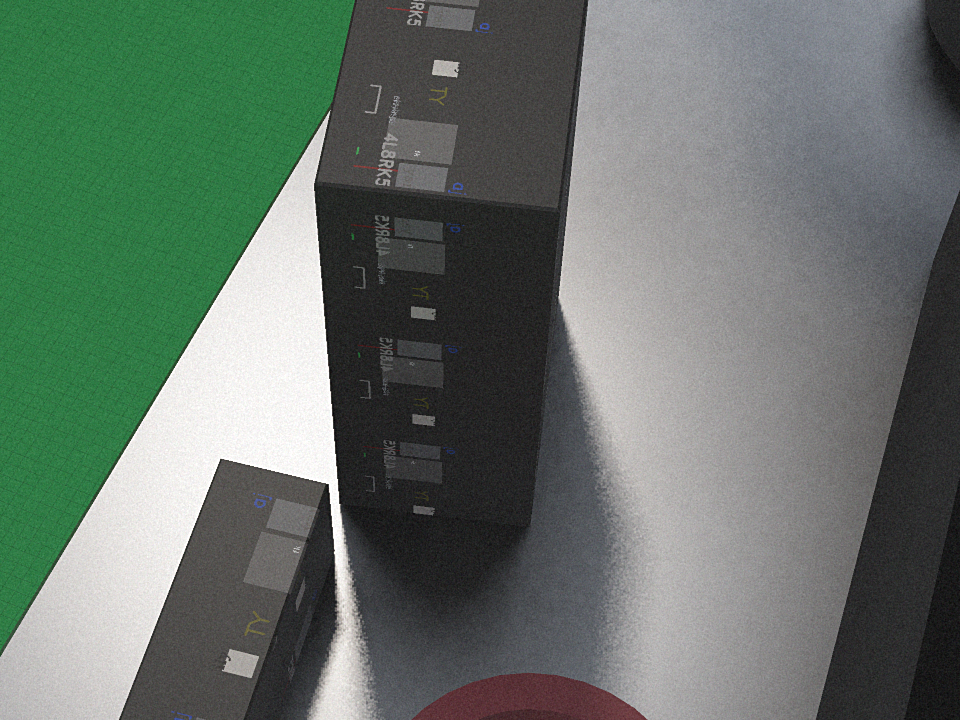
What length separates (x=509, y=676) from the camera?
1.888 ft

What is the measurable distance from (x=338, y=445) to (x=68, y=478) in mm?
1161

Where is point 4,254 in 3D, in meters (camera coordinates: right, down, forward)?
(-0.469, -0.104, 1.850)

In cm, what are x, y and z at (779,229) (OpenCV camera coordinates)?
(11.2, -4.9, 70.4)

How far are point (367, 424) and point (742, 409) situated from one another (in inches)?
5.75

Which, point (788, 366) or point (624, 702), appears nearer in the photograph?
point (624, 702)

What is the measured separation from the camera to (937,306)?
1.965ft

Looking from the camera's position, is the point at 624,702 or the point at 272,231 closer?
the point at 624,702

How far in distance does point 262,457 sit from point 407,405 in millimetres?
88

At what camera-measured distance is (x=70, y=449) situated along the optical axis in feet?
5.672

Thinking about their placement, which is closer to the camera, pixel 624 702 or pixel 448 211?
pixel 448 211

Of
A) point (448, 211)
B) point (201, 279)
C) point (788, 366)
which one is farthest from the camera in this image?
point (201, 279)

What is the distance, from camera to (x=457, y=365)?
554 millimetres

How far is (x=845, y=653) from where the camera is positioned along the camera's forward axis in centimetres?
55.1

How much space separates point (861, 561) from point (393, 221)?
204 mm

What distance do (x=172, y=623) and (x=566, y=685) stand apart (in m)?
0.121

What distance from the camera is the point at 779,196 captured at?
28.08 inches

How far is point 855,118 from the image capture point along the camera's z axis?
2.414 ft

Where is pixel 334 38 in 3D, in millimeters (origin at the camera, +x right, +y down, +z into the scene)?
(-157, -346, 2020)

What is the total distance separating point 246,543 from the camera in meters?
0.573

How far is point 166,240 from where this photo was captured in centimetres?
186.5

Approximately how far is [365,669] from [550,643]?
0.198ft

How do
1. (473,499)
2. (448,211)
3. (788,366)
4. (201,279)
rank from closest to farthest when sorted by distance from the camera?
(448,211) < (473,499) < (788,366) < (201,279)
